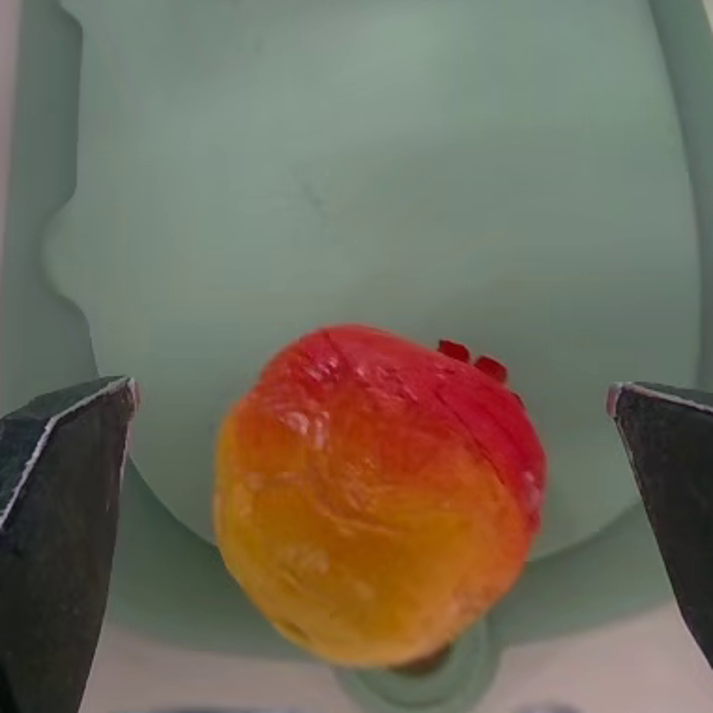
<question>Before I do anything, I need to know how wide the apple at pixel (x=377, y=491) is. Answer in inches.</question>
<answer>Close to 2.4 inches.</answer>
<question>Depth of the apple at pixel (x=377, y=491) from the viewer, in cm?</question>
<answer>12.8 centimeters, roughly.</answer>
